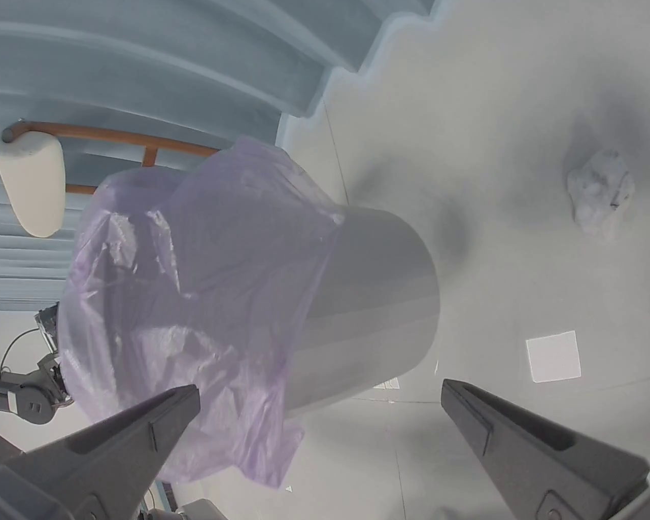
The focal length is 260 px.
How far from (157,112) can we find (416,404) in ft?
2.888

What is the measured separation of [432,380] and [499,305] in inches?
7.17

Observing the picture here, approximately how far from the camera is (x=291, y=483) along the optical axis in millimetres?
735

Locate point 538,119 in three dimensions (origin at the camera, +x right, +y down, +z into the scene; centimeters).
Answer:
(34.1, -22.5, 31.5)

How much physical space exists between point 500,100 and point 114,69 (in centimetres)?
81.5

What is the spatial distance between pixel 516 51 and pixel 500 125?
15.5cm

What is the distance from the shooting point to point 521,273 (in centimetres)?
34.3

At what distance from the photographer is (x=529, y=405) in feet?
1.023

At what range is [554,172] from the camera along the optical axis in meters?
0.305

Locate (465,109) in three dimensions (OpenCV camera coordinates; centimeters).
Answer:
(25.5, -27.3, 40.2)

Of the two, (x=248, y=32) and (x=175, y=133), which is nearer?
(x=248, y=32)

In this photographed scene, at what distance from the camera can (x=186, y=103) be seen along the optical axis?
0.569 meters

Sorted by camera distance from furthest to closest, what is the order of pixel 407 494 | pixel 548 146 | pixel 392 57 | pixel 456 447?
pixel 392 57 > pixel 407 494 > pixel 456 447 > pixel 548 146

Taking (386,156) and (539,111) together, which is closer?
(539,111)

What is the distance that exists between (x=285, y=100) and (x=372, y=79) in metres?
0.224

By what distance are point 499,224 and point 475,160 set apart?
0.393 feet

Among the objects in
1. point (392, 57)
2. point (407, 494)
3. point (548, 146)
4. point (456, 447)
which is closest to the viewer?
point (548, 146)

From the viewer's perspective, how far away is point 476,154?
0.394 meters

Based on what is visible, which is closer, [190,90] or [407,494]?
[407,494]

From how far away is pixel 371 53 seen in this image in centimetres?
53.4

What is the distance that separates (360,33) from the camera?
48.0 centimetres

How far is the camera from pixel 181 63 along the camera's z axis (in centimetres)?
43.1

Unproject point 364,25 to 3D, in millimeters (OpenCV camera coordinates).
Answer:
(89, -534, 470)
